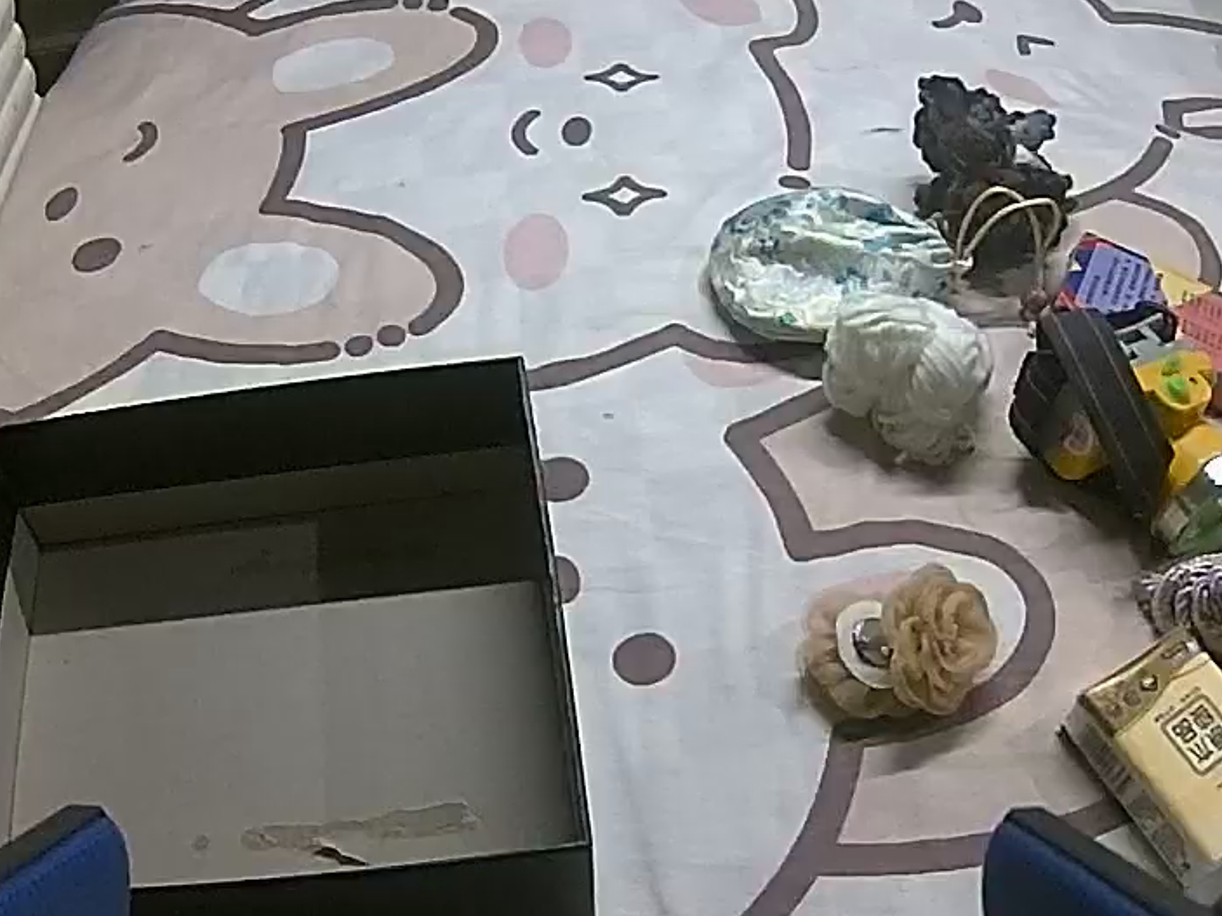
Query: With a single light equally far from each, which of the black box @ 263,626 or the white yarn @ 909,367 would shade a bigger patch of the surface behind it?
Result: The black box
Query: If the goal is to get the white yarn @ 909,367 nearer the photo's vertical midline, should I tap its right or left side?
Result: Right
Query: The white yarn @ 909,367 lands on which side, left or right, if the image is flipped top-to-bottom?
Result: Right
